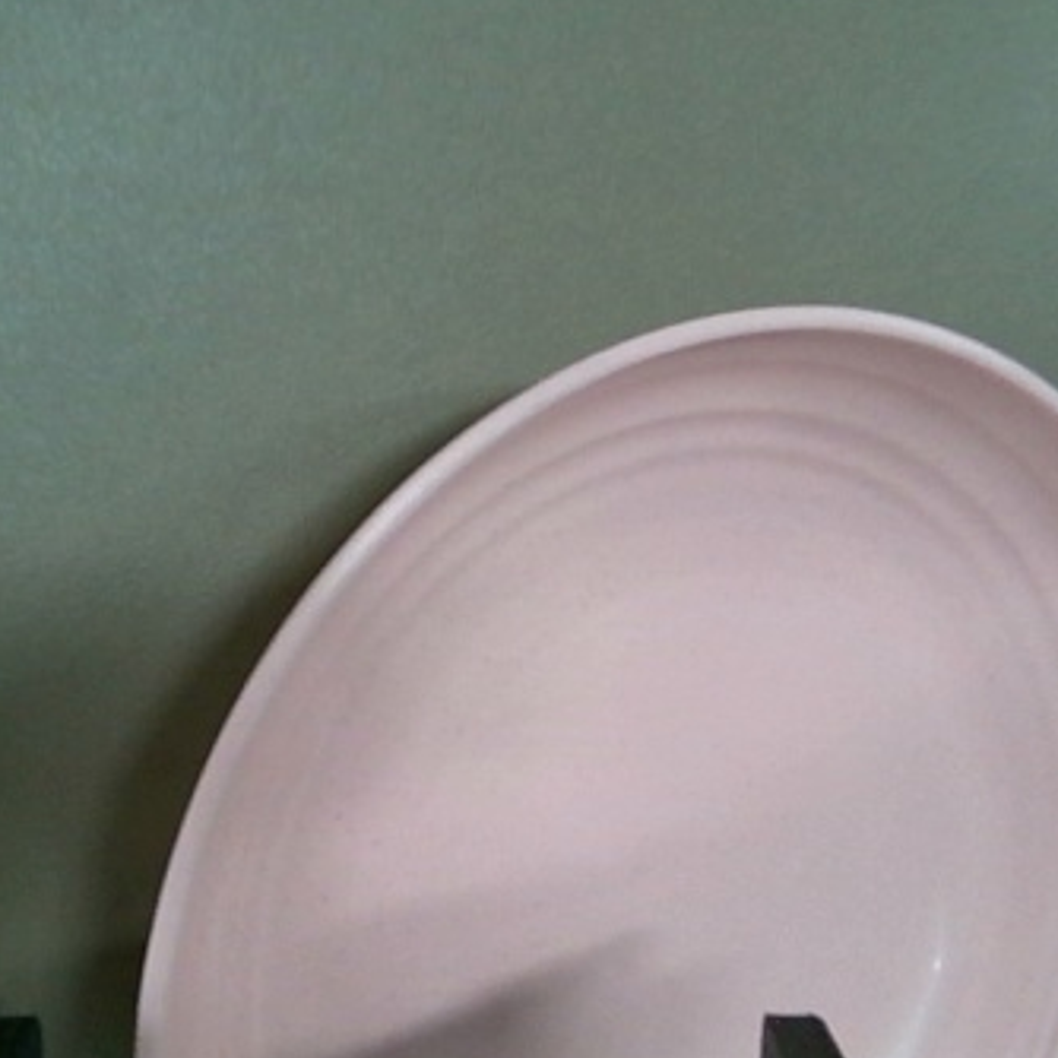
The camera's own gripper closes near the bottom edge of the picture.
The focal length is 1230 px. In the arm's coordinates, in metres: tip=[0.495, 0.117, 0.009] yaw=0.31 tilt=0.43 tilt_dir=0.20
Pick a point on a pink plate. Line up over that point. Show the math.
Pink plate: pixel (771, 669)
Spot straight below the gripper: (372, 1003)
Gap right in the picture: about 0.071 m
Gap up in the picture: about 0.041 m
Picture right, in the arm's axes = (cos(yaw), sin(yaw)) = (cos(0.31), sin(0.31)) = (0.952, 0.305)
Picture up, in the arm's axes = (-sin(yaw), cos(yaw)) = (-0.305, 0.952)
Move = gap right * picture right + gap up * picture up = 0.071 * (0.952, 0.305) + 0.041 * (-0.305, 0.952) = (0.055, 0.061) m
New position = tip + move = (0.495, 0.117) + (0.055, 0.061) = (0.550, 0.178) m
Length of the move = sqrt(0.055^2 + 0.061^2) = 0.082 m
Lined up to begin with (within 0.02 m)? 0.082 >= 0.02, so no
